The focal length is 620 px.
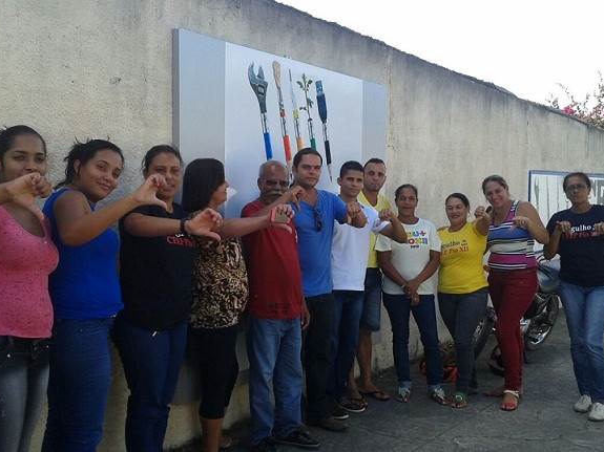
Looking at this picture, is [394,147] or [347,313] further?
[394,147]

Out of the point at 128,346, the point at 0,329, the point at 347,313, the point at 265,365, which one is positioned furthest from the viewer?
the point at 347,313

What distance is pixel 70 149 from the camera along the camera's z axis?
3067 mm

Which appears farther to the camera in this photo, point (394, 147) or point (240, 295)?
point (394, 147)

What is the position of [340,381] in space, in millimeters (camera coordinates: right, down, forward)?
(287, 1152, 4570)

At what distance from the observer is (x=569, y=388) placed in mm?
5339

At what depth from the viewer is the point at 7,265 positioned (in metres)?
2.21

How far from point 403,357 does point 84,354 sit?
3017 mm

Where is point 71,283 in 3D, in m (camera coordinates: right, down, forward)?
(-0.97, 0.24, 2.56)

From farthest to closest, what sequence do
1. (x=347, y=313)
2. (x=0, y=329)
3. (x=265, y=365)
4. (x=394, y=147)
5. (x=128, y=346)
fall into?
(x=394, y=147) → (x=347, y=313) → (x=265, y=365) → (x=128, y=346) → (x=0, y=329)

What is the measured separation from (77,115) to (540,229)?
3.49 metres

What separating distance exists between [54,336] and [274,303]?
145cm

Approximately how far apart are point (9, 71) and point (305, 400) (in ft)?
10.2

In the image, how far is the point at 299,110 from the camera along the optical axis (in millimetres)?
4572

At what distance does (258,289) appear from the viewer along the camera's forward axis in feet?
12.1

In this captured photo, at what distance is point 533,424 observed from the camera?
453 centimetres

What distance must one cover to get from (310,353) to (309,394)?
0.32m

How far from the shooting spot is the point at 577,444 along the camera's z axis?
4.17 metres

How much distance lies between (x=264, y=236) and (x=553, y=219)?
8.59 feet

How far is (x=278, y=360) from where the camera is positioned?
394cm

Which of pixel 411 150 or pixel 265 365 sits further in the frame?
pixel 411 150

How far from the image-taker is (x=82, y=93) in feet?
10.4

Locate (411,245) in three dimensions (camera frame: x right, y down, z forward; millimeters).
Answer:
(858, 157, 4866)
